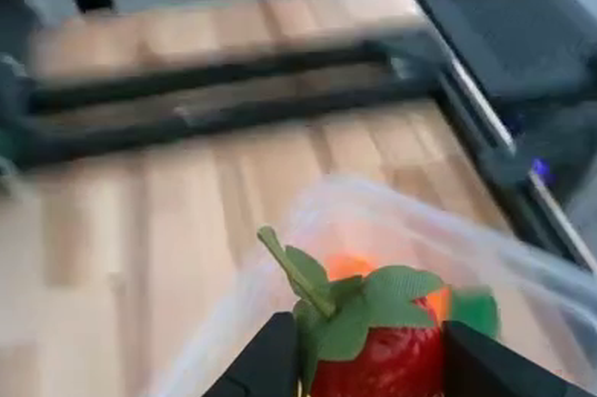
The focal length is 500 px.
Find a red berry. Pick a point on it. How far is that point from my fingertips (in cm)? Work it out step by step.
Where the fingertips would meet: pixel (373, 340), depth ≈ 10.9 cm
Red berry: pixel (379, 388), depth ≈ 9.3 cm
Ahead = object depth - fingertip depth = 9.3 - 10.9 = -1.6 cm
Right of the fingertips ≈ 0.0 cm
Down from the fingertips ≈ 0.6 cm
Distance = sqrt(ahead^2 + right^2 + down^2) = sqrt((-1.6)^2 + 0.0^2 + 0.6^2) = 1.7 cm
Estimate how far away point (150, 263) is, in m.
0.31
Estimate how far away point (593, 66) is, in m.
0.72
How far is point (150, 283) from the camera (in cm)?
29.8
